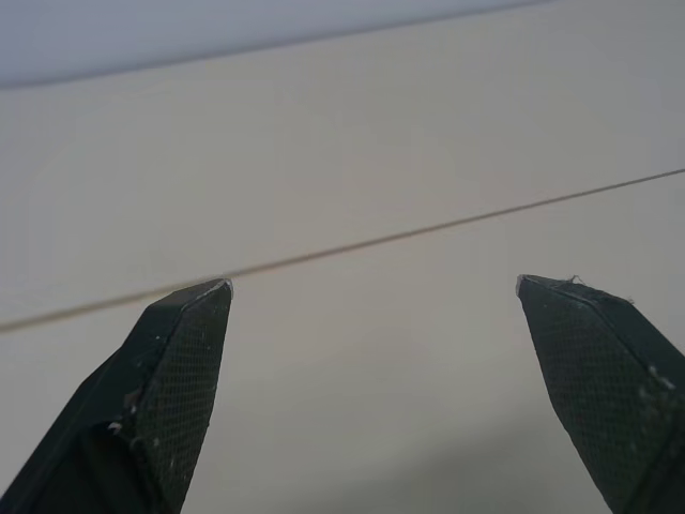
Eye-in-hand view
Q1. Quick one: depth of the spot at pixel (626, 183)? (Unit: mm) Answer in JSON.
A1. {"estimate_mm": 239}

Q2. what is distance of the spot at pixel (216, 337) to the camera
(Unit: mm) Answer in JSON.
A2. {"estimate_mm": 89}

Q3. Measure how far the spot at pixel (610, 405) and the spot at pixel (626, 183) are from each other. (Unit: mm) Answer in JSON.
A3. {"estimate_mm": 218}

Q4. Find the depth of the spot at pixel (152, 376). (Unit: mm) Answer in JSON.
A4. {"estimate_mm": 62}

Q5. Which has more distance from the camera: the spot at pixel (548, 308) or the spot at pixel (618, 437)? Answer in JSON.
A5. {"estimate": "spot at pixel (548, 308)"}

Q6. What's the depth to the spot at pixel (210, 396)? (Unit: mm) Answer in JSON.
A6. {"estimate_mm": 84}

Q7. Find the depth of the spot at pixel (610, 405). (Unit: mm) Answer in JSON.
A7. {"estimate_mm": 68}

